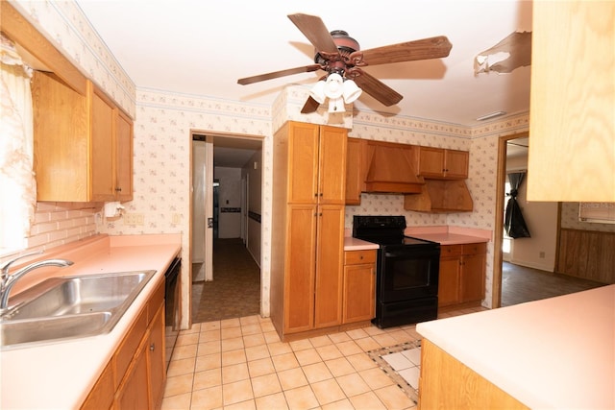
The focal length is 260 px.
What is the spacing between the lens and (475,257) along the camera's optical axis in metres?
3.34

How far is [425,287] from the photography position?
115 inches

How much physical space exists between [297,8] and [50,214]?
79.2 inches

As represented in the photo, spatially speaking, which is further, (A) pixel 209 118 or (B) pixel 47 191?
(A) pixel 209 118

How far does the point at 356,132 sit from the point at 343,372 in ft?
8.37

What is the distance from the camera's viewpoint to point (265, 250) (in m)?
3.03

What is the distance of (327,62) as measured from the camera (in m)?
1.43

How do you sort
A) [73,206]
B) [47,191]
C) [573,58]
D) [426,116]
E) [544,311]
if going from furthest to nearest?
[426,116], [73,206], [47,191], [544,311], [573,58]

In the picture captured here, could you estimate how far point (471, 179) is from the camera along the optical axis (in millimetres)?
3699

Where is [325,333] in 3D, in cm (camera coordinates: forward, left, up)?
(268, -18, -133)

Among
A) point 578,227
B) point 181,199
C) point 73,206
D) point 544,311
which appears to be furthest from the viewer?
point 578,227

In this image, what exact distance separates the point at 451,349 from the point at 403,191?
2476 millimetres

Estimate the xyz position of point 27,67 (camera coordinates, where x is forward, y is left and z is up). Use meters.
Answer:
(1.32, 1.43, 0.70)

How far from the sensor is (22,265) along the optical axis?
4.53 feet

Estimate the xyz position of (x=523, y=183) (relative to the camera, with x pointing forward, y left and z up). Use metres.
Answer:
(5.78, -4.81, 0.47)

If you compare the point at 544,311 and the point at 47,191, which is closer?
the point at 544,311

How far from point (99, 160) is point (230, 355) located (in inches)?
73.9

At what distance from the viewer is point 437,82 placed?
2.36 meters

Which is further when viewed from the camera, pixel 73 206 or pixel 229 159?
pixel 229 159

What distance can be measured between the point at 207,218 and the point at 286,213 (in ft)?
8.01

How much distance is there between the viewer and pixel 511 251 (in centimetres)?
595

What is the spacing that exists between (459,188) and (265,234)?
9.13ft

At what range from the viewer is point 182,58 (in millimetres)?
2039
